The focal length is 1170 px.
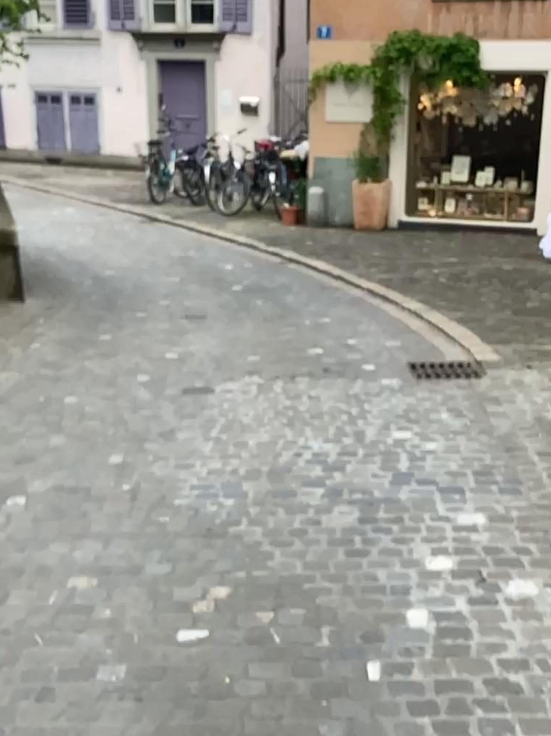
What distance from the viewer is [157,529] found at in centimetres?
415

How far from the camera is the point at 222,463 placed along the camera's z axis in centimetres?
483

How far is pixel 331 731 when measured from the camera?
2.82 meters

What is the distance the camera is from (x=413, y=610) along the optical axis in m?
3.47

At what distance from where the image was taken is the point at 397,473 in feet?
15.4

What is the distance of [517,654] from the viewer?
3.18 meters
